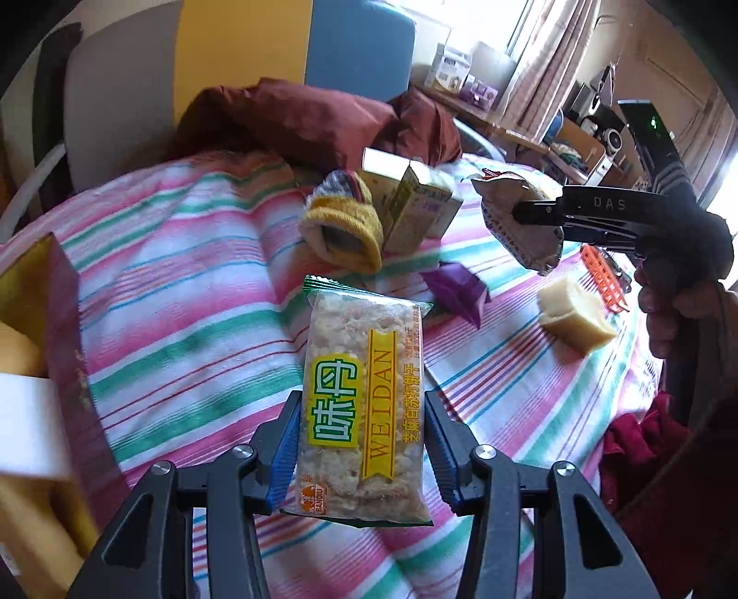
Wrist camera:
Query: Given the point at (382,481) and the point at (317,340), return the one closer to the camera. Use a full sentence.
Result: Out of the point at (382,481) and the point at (317,340), closest to the camera is the point at (382,481).
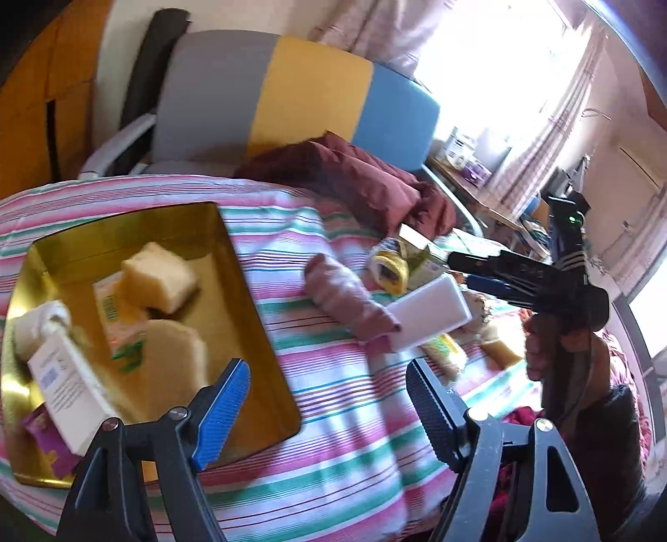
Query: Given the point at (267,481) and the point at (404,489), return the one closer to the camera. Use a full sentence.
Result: Out of the point at (267,481) and the point at (404,489), closest to the camera is the point at (267,481).
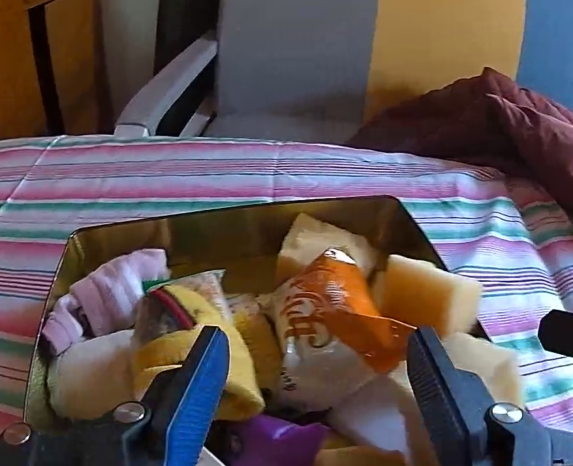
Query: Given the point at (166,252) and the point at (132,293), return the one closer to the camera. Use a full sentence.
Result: Out of the point at (166,252) and the point at (132,293), closest to the camera is the point at (132,293).
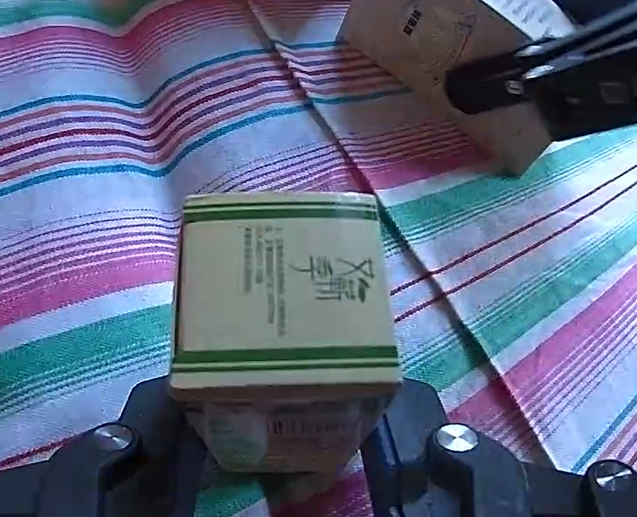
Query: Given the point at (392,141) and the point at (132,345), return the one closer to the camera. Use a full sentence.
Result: Out of the point at (392,141) and the point at (132,345), closest to the camera is the point at (132,345).
